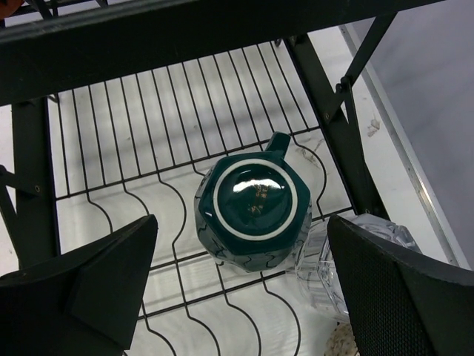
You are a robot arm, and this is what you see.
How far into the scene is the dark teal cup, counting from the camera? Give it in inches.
about 6.3 in
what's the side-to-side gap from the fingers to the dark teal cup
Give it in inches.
0.3 in right
